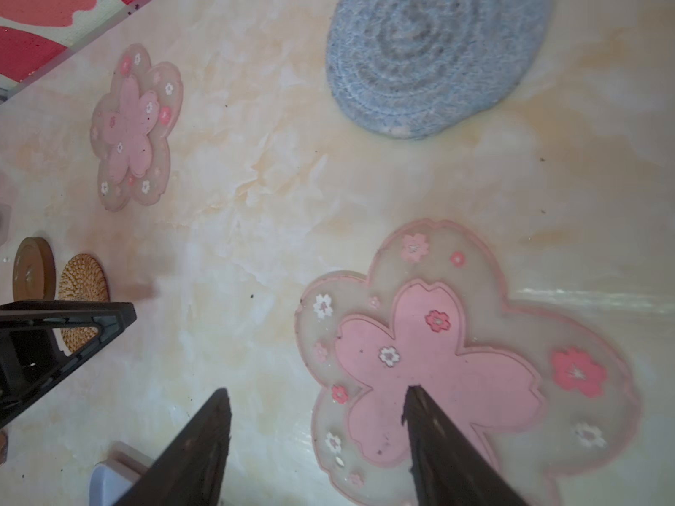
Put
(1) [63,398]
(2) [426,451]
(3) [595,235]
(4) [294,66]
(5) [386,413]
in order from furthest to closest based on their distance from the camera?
(1) [63,398] → (4) [294,66] → (5) [386,413] → (3) [595,235] → (2) [426,451]

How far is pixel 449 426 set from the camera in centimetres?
7.8

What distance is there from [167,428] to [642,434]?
0.990 feet

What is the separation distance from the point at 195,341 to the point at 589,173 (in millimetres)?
262

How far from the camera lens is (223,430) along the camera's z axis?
0.284ft

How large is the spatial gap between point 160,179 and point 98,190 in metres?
0.112

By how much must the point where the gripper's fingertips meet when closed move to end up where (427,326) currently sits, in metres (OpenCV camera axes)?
(0.054, -0.012, 0.055)

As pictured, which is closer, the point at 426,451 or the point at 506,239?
the point at 426,451

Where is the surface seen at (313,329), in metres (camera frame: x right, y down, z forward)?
(-0.016, 0.045, 0.179)

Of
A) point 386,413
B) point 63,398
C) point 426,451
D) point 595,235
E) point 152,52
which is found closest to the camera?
point 426,451

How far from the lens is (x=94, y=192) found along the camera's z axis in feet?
0.970

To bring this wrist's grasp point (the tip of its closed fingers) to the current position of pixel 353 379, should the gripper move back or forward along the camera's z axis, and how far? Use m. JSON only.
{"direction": "forward", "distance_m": 0.072}

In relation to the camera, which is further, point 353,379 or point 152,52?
point 152,52

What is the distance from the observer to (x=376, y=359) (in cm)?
16.2

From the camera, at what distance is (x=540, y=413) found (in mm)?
131

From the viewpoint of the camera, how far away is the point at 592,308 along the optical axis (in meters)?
0.124

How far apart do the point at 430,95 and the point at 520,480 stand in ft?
0.564

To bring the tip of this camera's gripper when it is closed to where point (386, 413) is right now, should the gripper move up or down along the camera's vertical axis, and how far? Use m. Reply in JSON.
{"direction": "down", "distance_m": 0.035}

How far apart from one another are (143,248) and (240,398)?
0.162m

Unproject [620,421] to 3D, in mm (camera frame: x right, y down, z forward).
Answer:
(109, 61, 121)

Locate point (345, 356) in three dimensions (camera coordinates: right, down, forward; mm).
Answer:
(4, 57, 170)

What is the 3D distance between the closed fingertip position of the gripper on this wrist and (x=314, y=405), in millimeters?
94

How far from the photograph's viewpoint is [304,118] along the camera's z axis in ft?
0.595

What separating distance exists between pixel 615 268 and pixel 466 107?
8.8 cm

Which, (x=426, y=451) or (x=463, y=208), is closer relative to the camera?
(x=426, y=451)

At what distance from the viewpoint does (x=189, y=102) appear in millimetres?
229

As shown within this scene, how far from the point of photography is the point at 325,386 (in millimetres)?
176
